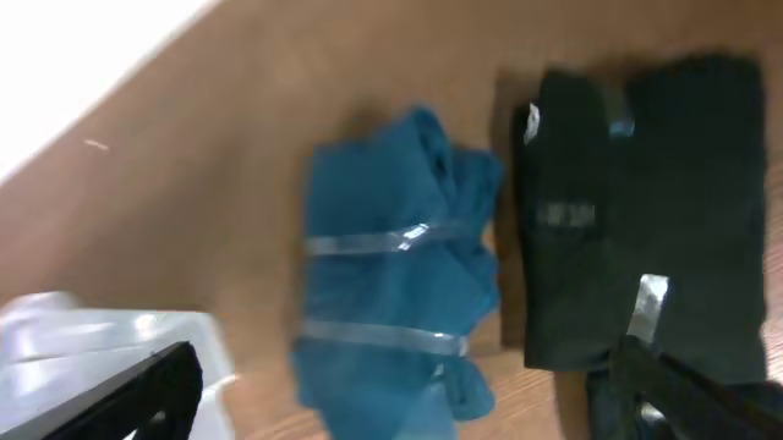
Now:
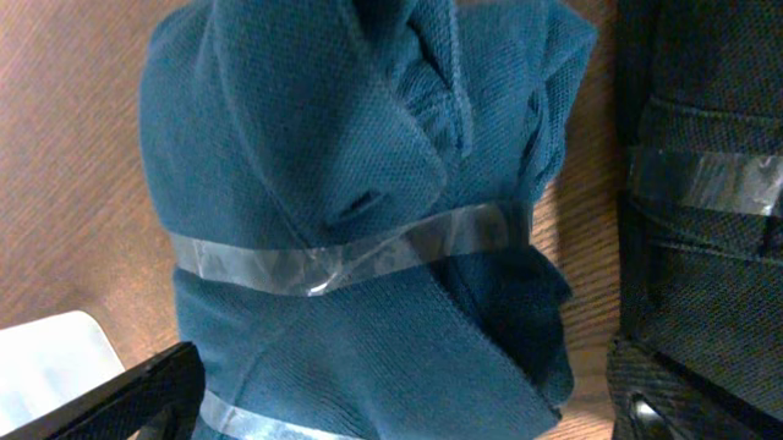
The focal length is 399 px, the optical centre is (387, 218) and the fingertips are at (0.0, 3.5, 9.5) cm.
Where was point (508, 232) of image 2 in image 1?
[472, 232]
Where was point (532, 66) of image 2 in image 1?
[475, 173]
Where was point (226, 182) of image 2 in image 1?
[359, 209]
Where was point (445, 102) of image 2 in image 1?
[446, 181]
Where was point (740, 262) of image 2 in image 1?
[573, 245]
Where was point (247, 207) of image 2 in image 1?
[367, 216]
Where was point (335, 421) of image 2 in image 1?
[395, 318]
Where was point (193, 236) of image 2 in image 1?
[334, 235]
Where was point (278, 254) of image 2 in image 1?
[381, 234]
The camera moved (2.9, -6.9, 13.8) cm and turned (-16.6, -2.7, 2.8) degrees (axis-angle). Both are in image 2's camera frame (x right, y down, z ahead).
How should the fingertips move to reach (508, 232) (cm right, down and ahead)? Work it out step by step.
In image 1: (472, 232)
Lens distortion: small
Without the rotation = (472, 232) rotated by (16.6, 2.7, -2.8) degrees = (493, 109)
Parallax in y = 109 − 232 = -123 px
Pixels from centre = 109 − 218 = -109 px
Depth = (focal length × move down − pixels from centre × move ahead) ÷ parallax = (399 × (-6.9) − (-109) × 13.8) ÷ (-123) = (-2753.1 − (-1504.2)) ÷ (-123) = -1248.9 ÷ (-123) = 10.2 cm
Right of the camera = (x − centre x) × depth ÷ focal length = (508 − 387) × 10.2 ÷ 399 = 3.1 cm
Down from the camera = (y − centre y) × depth ÷ focal length = (232 − 218) × 10.2 ÷ 399 = 0.4 cm
From the fingertips = (right, down, depth) − fingertips = (3.1, 0.4, 10.2) − (0.0, 3.5, 9.5) = (3.1, -3.1, 0.7) cm
Between the fingers? no
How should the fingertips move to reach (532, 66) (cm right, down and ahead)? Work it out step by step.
In image 1: (475, 173)
Lens distortion: small, but there's too little parallax to triangulate reliably
Depth by eye ≈ 9.8 cm
Right of the camera = (x − centre x) × depth ÷ focal length = (532 − 387) × 9.8 ÷ 399 = 3.6 cm
Down from the camera = (y − centre y) × depth ÷ focal length = (66 − 218) × 9.8 ÷ 399 = -3.7 cm
From the fingertips = (right, down, depth) − fingertips = (3.6, -3.7, 9.8) − (0.0, 3.5, 9.5) = (3.6, -7.2, 0.3) cm
Between the fingers? no
